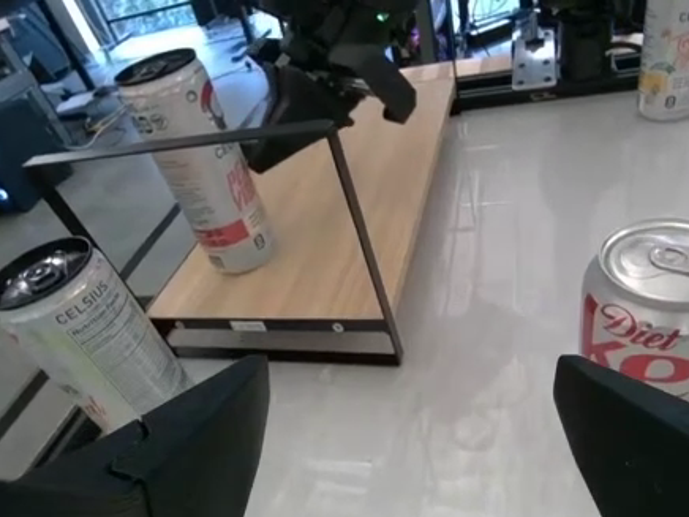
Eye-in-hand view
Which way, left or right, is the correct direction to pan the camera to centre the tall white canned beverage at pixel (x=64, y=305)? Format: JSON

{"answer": "left"}

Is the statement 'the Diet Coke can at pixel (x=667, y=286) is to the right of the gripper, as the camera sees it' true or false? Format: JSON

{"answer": "true"}

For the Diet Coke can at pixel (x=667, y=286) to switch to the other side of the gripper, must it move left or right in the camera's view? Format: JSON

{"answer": "left"}

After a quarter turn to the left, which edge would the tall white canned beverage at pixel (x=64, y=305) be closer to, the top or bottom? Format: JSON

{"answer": "bottom"}

